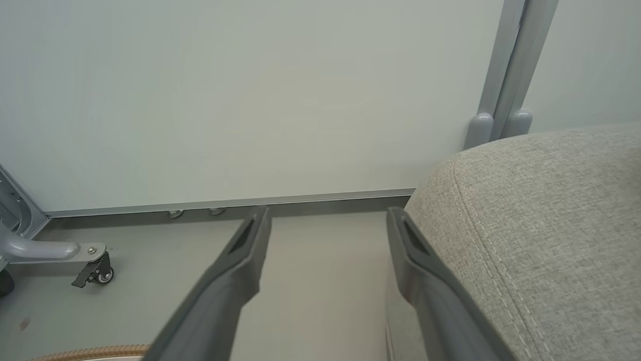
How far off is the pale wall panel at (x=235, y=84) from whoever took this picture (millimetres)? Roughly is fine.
467 millimetres

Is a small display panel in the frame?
No

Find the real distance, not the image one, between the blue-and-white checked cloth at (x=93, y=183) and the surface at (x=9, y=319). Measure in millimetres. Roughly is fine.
Blue-and-white checked cloth not visible

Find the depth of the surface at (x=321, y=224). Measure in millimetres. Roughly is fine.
639 millimetres

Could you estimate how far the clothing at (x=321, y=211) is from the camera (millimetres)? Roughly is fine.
Not in frame

